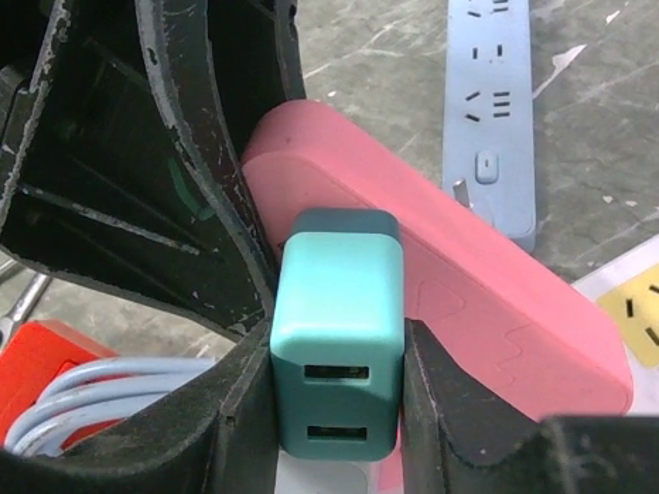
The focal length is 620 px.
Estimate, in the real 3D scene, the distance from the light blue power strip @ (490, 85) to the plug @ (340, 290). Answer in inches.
8.8 in
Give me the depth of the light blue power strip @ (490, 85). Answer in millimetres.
About 312 mm.
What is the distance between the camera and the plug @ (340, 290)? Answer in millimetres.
The camera is 122 mm from the plug @ (340, 290).
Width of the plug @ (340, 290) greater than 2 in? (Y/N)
N
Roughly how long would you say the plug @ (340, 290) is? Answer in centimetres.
That's around 5.5 cm.
